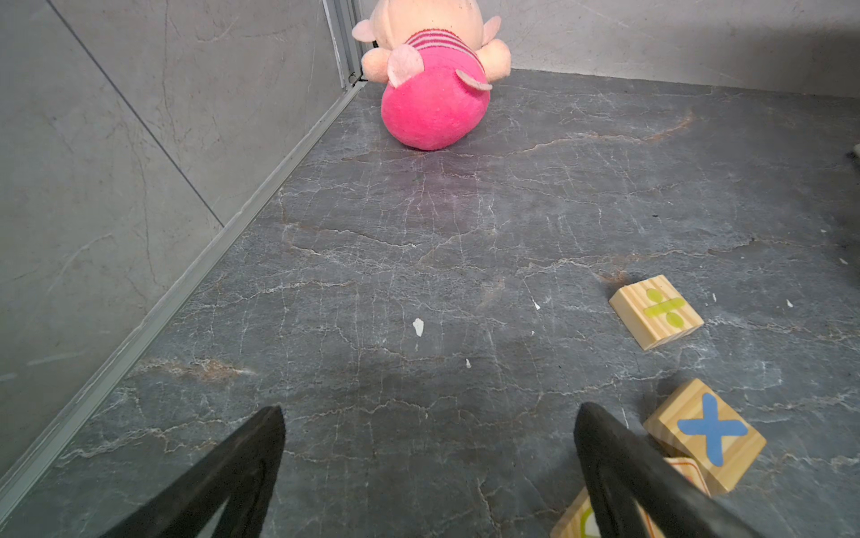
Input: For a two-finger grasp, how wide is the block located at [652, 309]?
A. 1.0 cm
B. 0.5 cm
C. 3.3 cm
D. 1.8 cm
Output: C.
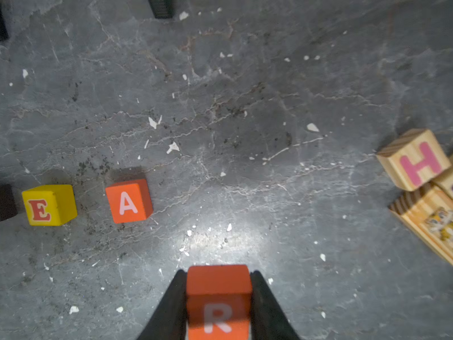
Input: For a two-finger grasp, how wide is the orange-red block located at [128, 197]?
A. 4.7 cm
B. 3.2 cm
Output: B.
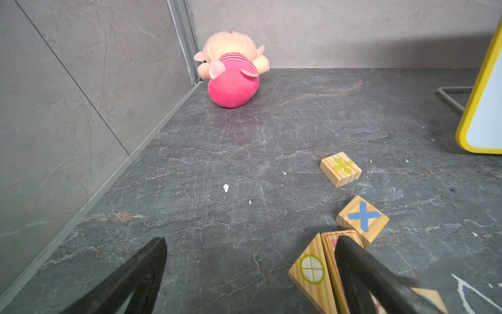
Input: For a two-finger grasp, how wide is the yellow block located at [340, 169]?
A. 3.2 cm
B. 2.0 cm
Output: A.
